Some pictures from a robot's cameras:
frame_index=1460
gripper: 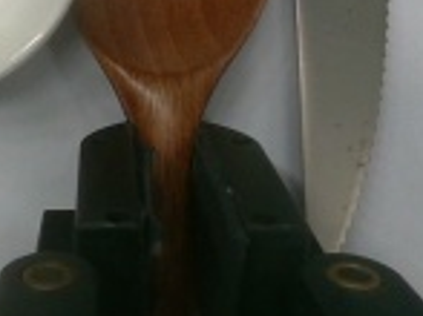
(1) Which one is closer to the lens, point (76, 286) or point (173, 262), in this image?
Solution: Point (76, 286)
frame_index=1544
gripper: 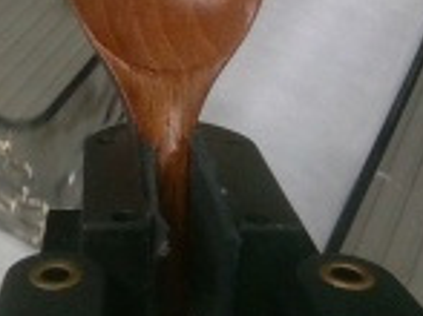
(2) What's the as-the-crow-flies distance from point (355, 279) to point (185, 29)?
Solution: 46 millimetres
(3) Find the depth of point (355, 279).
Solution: 75 millimetres
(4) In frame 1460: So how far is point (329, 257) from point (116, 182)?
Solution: 28 millimetres
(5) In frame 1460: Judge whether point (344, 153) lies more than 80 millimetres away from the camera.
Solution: Yes
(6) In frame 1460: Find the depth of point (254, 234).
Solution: 75 millimetres
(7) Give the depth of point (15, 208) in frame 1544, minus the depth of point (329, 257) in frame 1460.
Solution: 131 millimetres
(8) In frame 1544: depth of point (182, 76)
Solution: 99 millimetres
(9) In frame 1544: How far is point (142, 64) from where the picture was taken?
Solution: 99 millimetres
